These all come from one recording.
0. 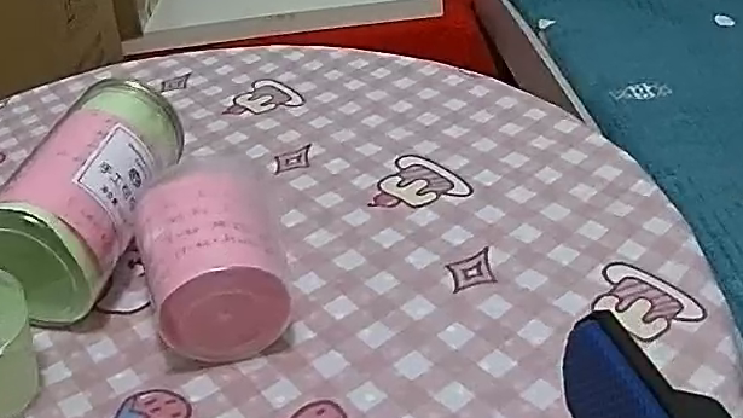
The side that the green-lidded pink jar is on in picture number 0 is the left.
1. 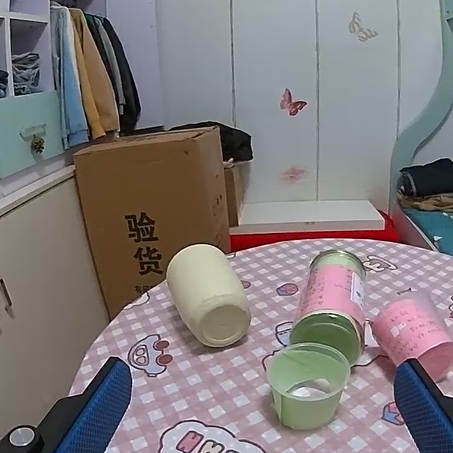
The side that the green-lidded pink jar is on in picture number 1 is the right.
